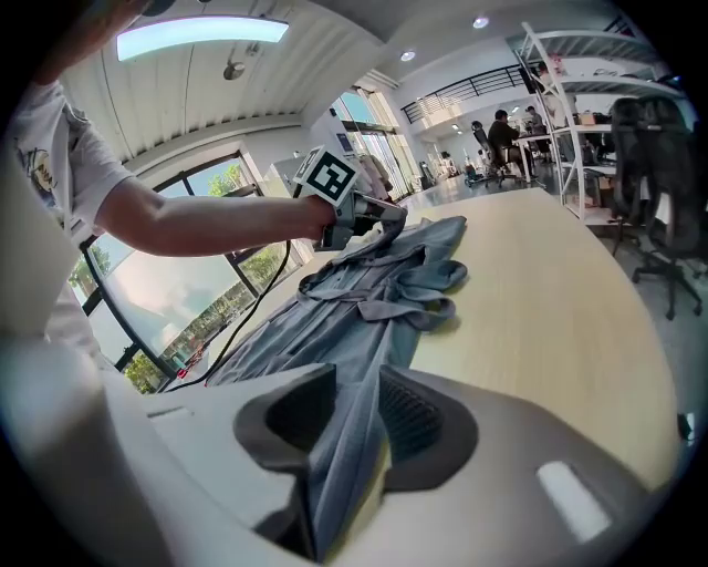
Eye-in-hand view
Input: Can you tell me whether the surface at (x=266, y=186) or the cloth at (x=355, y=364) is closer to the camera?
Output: The cloth at (x=355, y=364)
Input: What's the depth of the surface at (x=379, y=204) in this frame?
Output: About 26.0 centimetres
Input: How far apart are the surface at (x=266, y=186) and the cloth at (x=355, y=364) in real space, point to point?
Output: About 272.6 centimetres
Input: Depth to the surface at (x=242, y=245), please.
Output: About 21.7 centimetres
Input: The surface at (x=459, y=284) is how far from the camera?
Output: About 22.5 centimetres
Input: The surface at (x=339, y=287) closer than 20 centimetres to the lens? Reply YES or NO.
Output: NO
